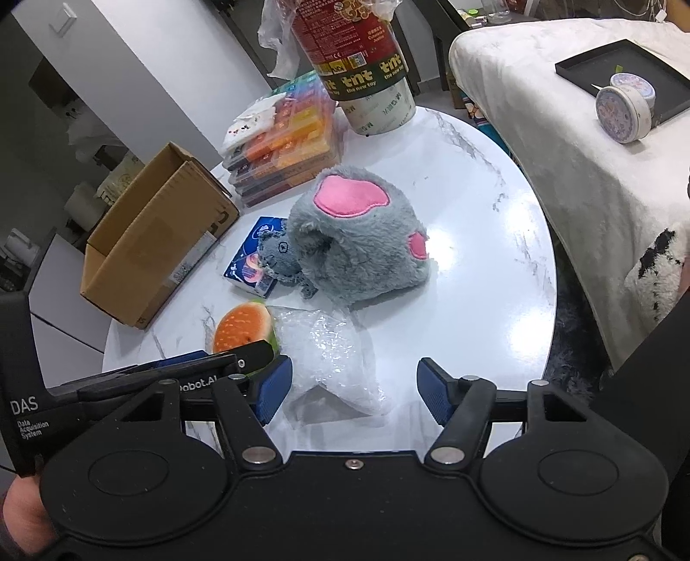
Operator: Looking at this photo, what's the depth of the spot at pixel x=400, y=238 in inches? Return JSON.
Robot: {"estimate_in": 7.6}
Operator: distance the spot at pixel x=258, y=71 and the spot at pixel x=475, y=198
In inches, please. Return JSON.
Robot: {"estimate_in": 68.4}
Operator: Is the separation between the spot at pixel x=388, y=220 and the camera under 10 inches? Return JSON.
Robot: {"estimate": true}
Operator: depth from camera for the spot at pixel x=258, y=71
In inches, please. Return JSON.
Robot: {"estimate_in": 56.3}
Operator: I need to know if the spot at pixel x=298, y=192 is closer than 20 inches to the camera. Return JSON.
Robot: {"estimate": true}
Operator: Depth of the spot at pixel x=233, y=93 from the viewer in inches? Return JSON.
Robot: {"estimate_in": 43.1}
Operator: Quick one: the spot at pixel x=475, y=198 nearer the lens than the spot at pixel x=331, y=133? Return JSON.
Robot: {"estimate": true}
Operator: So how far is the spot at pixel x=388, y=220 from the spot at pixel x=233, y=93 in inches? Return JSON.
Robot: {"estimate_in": 50.6}
